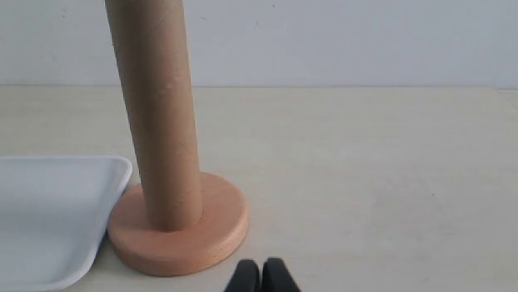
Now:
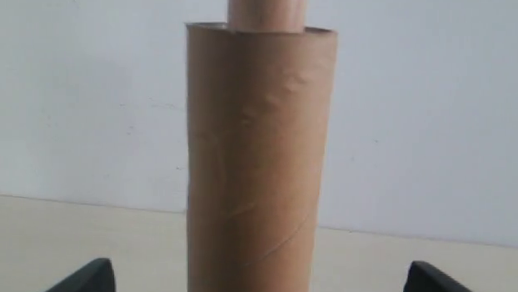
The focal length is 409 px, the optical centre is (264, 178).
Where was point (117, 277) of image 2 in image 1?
on the gripper
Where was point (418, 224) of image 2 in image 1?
[311, 74]
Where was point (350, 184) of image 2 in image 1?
[255, 45]
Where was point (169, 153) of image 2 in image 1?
[99, 29]
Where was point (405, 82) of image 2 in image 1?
out of view
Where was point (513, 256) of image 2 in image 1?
[380, 91]
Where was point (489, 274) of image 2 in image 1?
[359, 104]
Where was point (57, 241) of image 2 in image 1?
[15, 110]
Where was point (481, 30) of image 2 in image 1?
out of view
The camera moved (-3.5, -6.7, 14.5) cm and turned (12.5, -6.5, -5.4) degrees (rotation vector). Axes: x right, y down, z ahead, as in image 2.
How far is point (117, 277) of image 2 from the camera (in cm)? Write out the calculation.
Match in image 1: it moves with the camera, so can't triangulate
Depth ≈ 10.2 cm
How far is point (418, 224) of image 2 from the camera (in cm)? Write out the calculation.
Match in image 1: (311, 74)
Lens distortion: small
Corrected for the turn = (311, 74) rotated by (-12.5, 6.5, 5.4) degrees = (362, 171)
Parallax in x = 362 - 418 = -56 px
Pixels from centre = 362 - 264 = 98 px
Depth = (focal length · move right - pixels from centre · move ahead) / parallax = (409 · (-3.5) - 98 · 14.5) / (-56) = (-1431.5 - 1421) / (-56) = -2852.5 / (-56) = 50.9 cm
